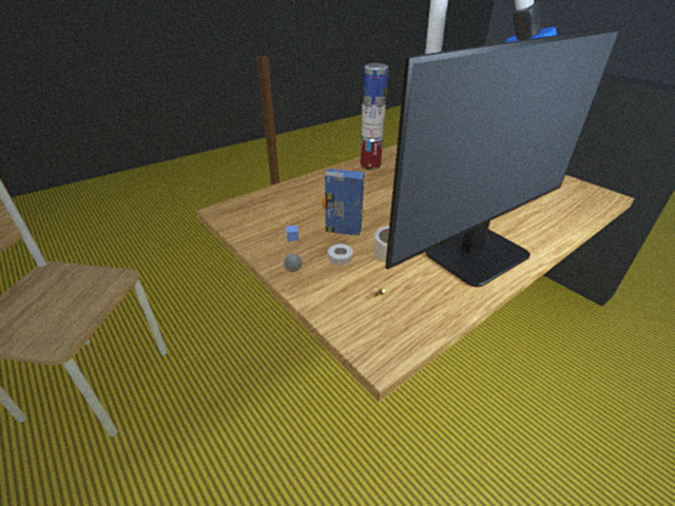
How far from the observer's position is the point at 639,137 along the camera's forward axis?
1.614 meters

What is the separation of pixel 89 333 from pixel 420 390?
1.233 meters

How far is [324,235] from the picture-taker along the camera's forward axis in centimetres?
103.7

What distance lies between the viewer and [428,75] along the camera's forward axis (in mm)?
578

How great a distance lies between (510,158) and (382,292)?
395 millimetres

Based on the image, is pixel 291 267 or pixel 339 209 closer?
pixel 291 267

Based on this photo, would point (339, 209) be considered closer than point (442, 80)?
No

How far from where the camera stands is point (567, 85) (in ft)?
2.682

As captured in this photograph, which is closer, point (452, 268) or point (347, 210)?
point (452, 268)

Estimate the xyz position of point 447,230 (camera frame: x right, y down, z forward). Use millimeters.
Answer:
(233, -48, 824)

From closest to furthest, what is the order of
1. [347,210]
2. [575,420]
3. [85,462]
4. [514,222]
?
[347,210]
[514,222]
[85,462]
[575,420]

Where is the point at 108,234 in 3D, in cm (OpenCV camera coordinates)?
(-147.9, -11.9, 251.8)

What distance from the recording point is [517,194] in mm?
926

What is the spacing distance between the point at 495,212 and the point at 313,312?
1.571 feet

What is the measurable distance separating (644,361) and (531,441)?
29.34 inches

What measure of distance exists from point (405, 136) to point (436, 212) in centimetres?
20.4

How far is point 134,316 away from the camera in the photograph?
6.353 ft

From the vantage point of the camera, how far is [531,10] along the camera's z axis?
0.978 metres

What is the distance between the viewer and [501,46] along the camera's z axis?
0.640 meters

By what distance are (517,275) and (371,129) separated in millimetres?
664

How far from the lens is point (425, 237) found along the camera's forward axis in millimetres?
789

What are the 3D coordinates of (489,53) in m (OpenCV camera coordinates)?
(0.246, -0.323, 0.630)

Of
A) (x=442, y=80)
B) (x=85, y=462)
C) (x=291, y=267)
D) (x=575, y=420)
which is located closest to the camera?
(x=442, y=80)
